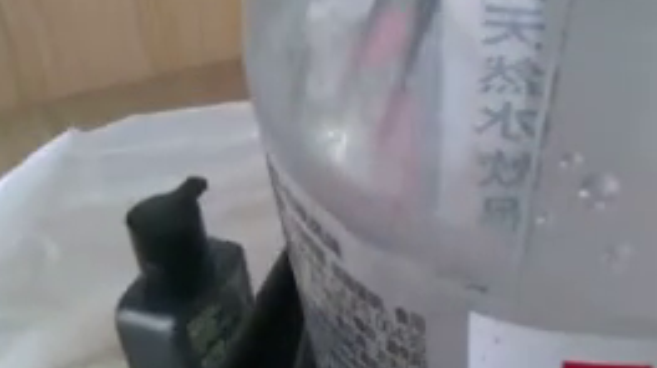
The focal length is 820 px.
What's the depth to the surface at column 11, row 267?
428 mm.
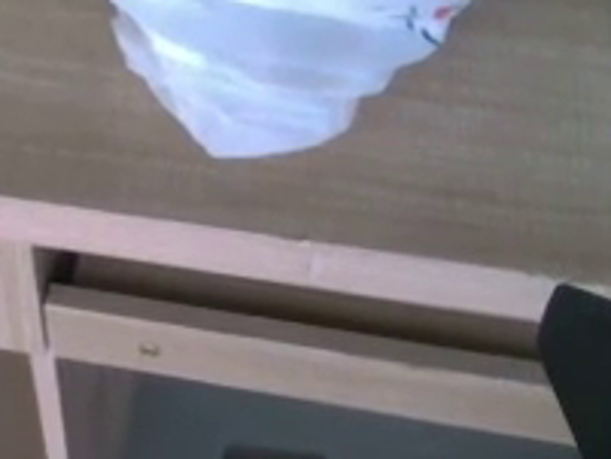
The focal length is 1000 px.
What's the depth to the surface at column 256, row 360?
526 mm.
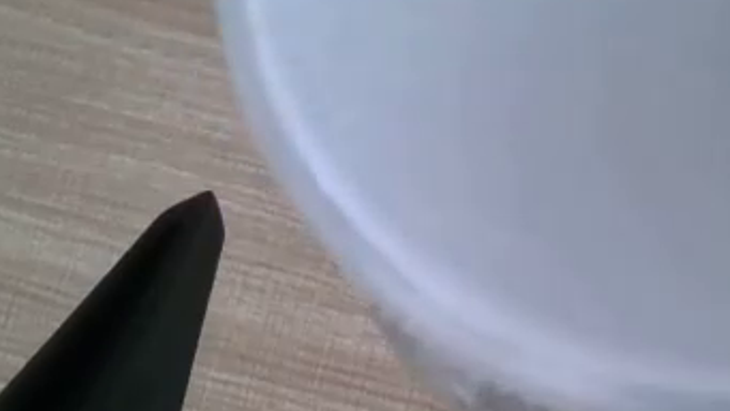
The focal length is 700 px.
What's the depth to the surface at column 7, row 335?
246 mm.
